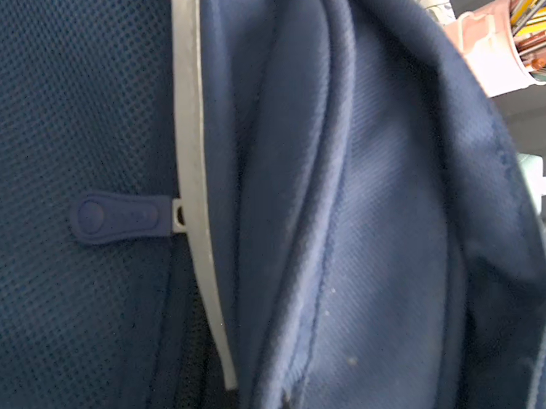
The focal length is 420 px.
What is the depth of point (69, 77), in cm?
11.3
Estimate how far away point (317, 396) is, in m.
0.096
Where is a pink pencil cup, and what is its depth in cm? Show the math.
Position in the image: (492, 49)
Opposite edges: (476, 10), (511, 91)
Apparent size = sqrt((511 - 476)^2 + (91 - 10)^2) = 88 px
Actual size: about 8.5 cm
Distance from the camera = focal length * actual size / apparent size = 420 * 8.5 / 88 = 40.6 cm
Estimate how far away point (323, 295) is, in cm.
9.9
